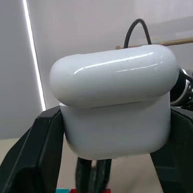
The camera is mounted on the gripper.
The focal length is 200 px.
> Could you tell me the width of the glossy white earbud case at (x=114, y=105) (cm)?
Around 4.9 cm, I'd say.
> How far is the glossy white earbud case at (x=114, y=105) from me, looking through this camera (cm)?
Its depth is about 8.6 cm.
